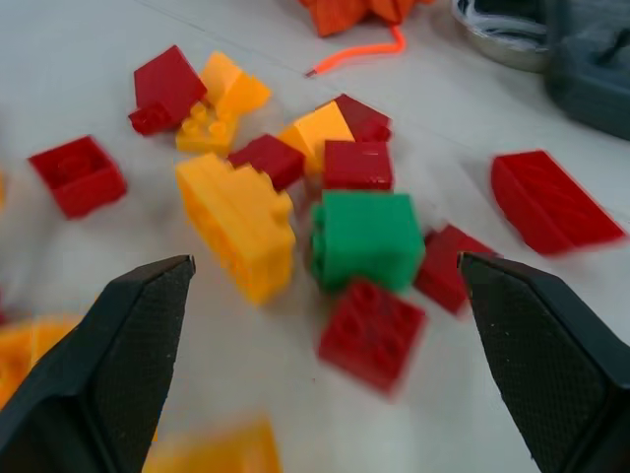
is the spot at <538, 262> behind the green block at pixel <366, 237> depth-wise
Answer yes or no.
Yes

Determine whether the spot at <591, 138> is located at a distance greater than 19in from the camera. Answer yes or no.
No

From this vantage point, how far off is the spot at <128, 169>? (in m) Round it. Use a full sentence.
Looking through the camera, the spot at <128, 169> is about 0.21m away.

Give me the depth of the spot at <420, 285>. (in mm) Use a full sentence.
The spot at <420, 285> appears at a camera distance of 177mm.

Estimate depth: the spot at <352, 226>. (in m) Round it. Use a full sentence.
The distance between the lens and the spot at <352, 226> is 0.16m.

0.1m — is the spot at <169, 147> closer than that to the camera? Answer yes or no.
No

